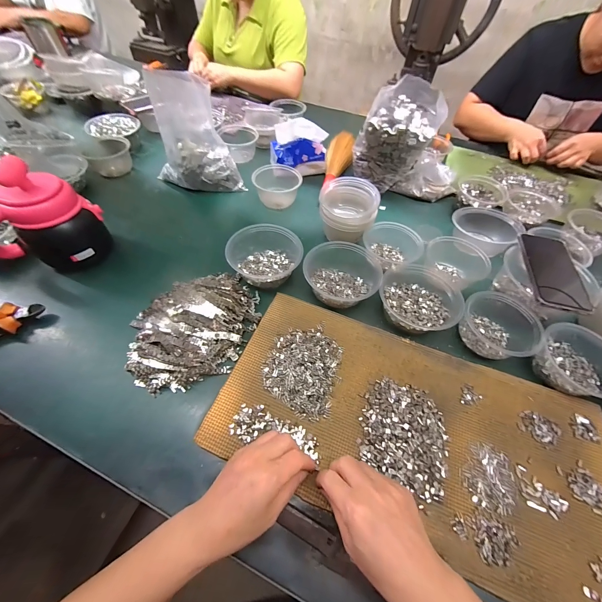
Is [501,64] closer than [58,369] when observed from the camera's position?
No

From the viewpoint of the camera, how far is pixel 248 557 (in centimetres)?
28.1

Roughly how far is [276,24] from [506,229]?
3.164 ft

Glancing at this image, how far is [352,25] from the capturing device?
4.418 ft

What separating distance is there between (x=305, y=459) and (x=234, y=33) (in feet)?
4.330

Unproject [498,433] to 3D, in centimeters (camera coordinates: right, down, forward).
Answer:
(27.3, 18.3, 35.9)

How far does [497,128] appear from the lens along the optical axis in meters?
0.795

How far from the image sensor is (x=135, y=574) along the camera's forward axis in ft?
0.756

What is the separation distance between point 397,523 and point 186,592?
0.358m

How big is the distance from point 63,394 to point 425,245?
635mm

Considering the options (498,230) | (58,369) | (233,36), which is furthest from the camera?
(233,36)

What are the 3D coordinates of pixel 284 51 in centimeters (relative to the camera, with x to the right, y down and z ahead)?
(-5.7, -84.6, 88.2)

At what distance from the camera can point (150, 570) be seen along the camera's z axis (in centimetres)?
23.0

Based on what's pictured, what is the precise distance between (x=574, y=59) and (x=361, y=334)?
99.3 centimetres

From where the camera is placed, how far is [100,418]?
0.352 metres

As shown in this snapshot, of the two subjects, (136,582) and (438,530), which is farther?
(438,530)

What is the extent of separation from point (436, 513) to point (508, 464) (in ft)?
0.399

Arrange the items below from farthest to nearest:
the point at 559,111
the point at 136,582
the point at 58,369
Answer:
the point at 559,111 > the point at 58,369 > the point at 136,582

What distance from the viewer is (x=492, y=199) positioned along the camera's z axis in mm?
619

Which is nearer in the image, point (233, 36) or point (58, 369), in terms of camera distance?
point (58, 369)

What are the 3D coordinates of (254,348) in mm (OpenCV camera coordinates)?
(-74, 75, 414)

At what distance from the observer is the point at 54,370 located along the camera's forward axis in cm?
38.3

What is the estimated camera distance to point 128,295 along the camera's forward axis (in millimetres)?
505
